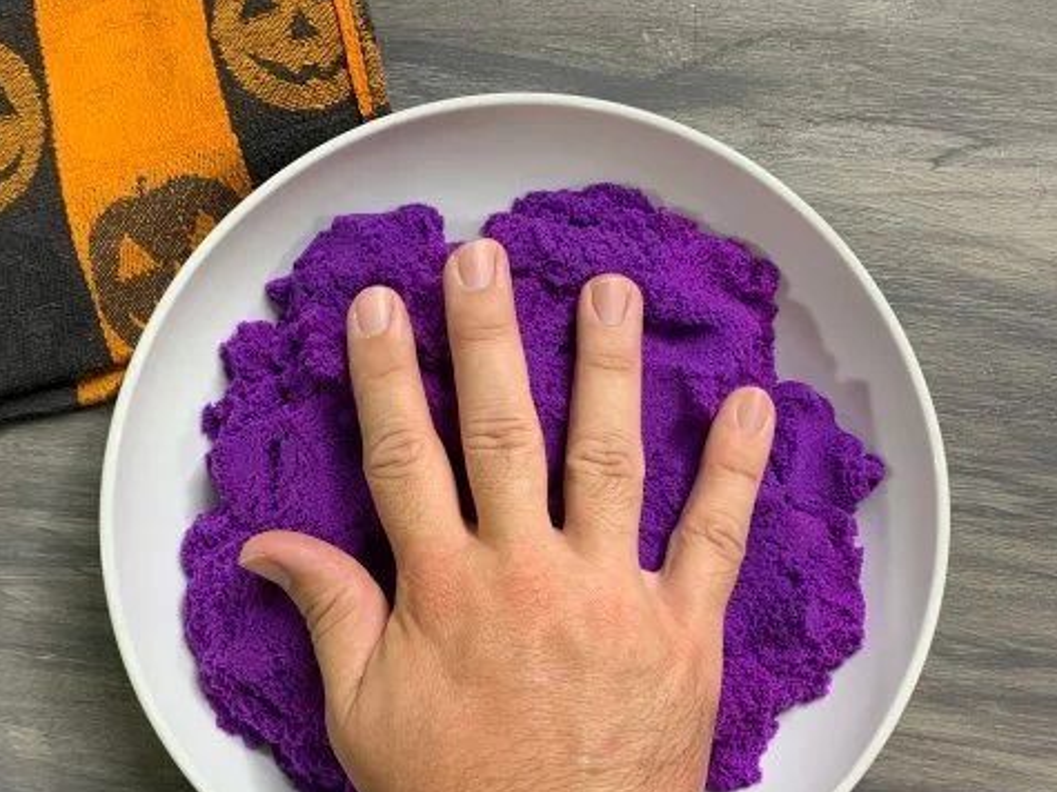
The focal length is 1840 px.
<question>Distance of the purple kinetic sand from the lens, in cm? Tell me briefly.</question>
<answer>In this image, the depth of the purple kinetic sand is roughly 54.8 centimeters.</answer>
